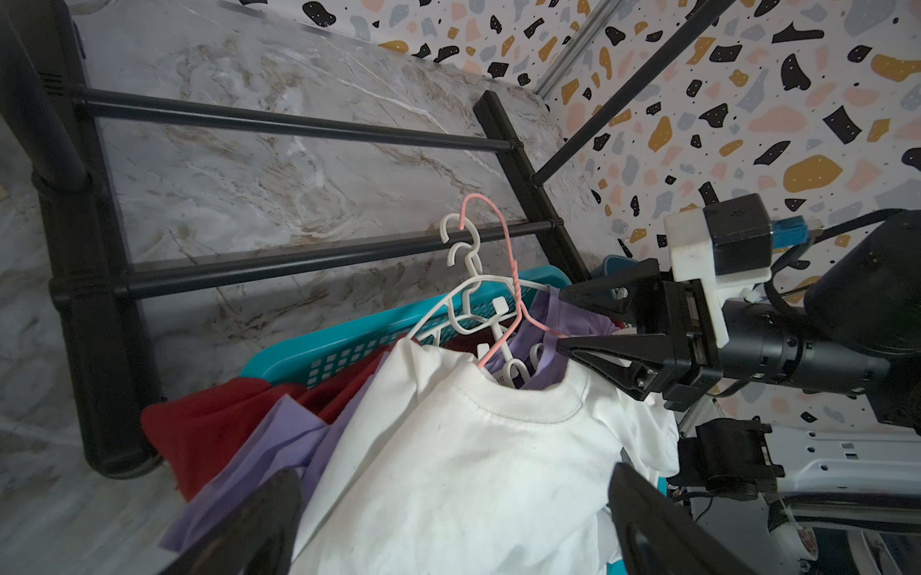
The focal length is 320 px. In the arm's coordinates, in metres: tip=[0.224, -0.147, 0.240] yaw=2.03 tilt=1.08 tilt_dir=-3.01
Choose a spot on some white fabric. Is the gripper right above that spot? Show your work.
White fabric: pixel (465, 480)
Spot straight below the gripper: (361, 488)
Offset right in the picture: about 0.057 m
Offset up in the picture: about 0.004 m
Picture right, in the arm's axes = (cos(yaw), sin(yaw)) = (cos(2.03), sin(2.03)) = (-0.443, 0.896)
Picture up, in the arm's axes = (-sin(yaw), cos(yaw)) = (-0.896, -0.443)
Move = offset right * picture right + offset up * picture up = 0.057 * (-0.443, 0.896) + 0.004 * (-0.896, -0.443) = (-0.029, 0.049) m
Goal = tip + move = (0.224, -0.147) + (-0.029, 0.049) = (0.195, -0.098) m
Distance to move = sqrt((-0.029)^2 + 0.049^2) = 0.057 m
Lined up (within 0.02 m)? 0.057 >= 0.02, so no
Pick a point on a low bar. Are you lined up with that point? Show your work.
Low bar: pixel (107, 104)
Spot straight below the gripper: (361, 488)
Offset right in the picture: about -0.226 m
Offset up in the picture: about 0.270 m
Picture right, in the arm's axes = (cos(yaw), sin(yaw)) = (cos(2.03), sin(2.03)) = (-0.443, 0.896)
Picture up, in the arm's axes = (-sin(yaw), cos(yaw)) = (-0.896, -0.443)
Move = offset right * picture right + offset up * picture up = -0.226 * (-0.443, 0.896) + 0.270 * (-0.896, -0.443) = (-0.142, -0.322) m
Goal = tip + move = (0.224, -0.147) + (-0.142, -0.322) = (0.082, -0.469) m
Distance to move = sqrt((-0.142)^2 + (-0.322)^2) = 0.352 m
Lined up (within 0.02 m)? 0.352 >= 0.02, so no
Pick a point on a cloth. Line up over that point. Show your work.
Cloth: pixel (558, 314)
Spot straight below the gripper: (361, 488)
Offset right in the picture: about 0.169 m
Offset up in the picture: about 0.137 m
Picture right, in the arm's axes = (cos(yaw), sin(yaw)) = (cos(2.03), sin(2.03)) = (-0.443, 0.896)
Picture up, in the arm's axes = (-sin(yaw), cos(yaw)) = (-0.896, -0.443)
Move = offset right * picture right + offset up * picture up = 0.169 * (-0.443, 0.896) + 0.137 * (-0.896, -0.443) = (-0.198, 0.091) m
Goal = tip + move = (0.224, -0.147) + (-0.198, 0.091) = (0.026, -0.056) m
Distance to move = sqrt((-0.198)^2 + 0.091^2) = 0.218 m
Lined up to begin with (within 0.02 m)? 0.218 >= 0.02, so no
